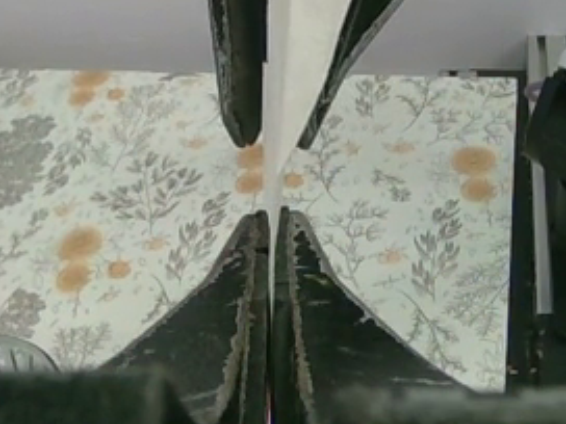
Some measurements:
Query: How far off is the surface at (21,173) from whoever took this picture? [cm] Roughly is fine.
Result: Depth: 81 centimeters.
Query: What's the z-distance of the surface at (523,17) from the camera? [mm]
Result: Maybe 845 millimeters.
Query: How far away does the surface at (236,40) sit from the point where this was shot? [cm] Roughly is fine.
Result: 20 centimeters or so.
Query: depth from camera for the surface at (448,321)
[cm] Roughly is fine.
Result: Around 60 centimeters.
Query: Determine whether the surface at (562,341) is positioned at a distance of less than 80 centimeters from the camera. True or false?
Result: true
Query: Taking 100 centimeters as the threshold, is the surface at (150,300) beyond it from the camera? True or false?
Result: false
